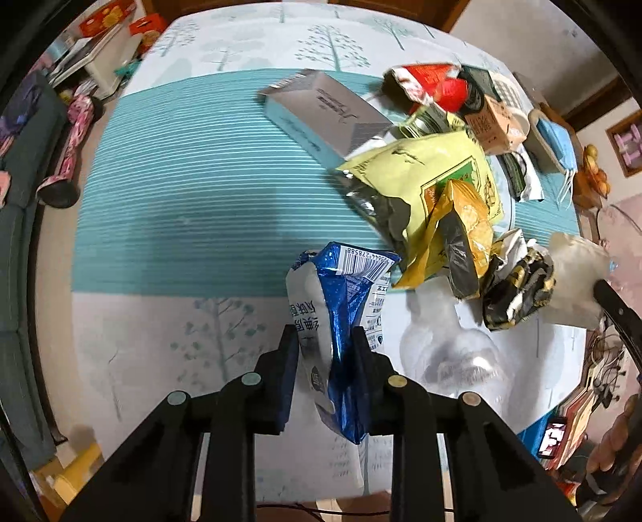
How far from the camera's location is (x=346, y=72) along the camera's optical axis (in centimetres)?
18.8

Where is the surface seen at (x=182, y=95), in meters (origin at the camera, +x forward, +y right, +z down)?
(0.167, -0.134, -0.171)

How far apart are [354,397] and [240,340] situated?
86 mm

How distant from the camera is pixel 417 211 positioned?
0.125 metres

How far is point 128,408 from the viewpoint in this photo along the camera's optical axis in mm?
131

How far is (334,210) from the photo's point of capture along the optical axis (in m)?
0.168

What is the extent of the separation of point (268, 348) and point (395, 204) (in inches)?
4.59

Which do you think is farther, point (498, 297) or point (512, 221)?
point (512, 221)

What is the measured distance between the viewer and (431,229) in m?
0.125

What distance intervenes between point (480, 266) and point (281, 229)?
130 mm

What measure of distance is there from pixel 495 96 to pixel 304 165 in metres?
0.214

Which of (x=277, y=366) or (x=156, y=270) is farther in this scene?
(x=156, y=270)

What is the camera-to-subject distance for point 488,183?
5.99 inches

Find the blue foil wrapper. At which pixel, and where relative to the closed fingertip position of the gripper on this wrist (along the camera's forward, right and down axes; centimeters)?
(345, 321), offset (-2.9, 1.1, -1.4)

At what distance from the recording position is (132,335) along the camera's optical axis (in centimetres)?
14.1

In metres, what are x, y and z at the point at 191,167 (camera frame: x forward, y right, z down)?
(0.160, -0.099, -0.081)

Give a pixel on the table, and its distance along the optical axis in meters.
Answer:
(193,225), 0.156 meters

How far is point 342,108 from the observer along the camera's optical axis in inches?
6.07
